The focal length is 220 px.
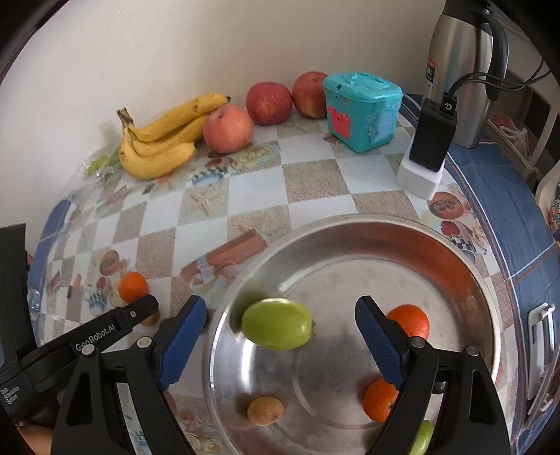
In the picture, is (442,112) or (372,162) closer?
(442,112)

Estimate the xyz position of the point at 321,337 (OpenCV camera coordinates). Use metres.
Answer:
(0.033, 0.076, 0.153)

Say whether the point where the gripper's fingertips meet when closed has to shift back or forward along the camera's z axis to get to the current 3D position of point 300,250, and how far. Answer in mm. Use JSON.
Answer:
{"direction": "forward", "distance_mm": 37}

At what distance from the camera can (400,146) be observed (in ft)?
0.78

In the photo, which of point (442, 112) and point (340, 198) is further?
point (340, 198)

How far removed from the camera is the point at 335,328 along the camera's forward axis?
155mm

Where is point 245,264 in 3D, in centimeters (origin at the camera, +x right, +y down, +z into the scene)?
(-3.0, 2.2, 19.5)

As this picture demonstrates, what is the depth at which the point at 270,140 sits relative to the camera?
28.1cm

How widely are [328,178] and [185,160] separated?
20.4cm

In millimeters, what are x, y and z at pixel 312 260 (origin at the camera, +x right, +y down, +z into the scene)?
(27, 16, 173)

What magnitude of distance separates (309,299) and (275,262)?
0.04 m

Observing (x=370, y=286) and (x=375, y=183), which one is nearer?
(x=370, y=286)

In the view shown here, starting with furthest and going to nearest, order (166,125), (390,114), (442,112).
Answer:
(166,125), (390,114), (442,112)

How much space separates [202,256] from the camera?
0.21 m

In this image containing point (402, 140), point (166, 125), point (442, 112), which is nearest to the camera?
point (442, 112)

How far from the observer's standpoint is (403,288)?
0.15 m

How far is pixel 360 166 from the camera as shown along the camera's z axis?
227 mm

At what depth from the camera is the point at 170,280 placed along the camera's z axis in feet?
0.66

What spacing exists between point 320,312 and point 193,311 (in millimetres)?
100

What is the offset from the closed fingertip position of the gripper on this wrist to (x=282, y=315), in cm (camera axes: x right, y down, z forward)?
(0.1, 1.3, 0.6)

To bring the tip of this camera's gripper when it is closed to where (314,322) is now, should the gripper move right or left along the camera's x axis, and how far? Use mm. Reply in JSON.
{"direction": "right", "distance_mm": 27}

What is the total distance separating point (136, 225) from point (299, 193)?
223 mm

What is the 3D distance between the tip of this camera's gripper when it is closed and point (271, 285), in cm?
3.7

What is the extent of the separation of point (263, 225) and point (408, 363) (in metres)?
0.17

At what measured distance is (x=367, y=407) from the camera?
0.10 m

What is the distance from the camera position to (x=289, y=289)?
6.76 inches

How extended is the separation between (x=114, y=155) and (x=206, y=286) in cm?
34.7
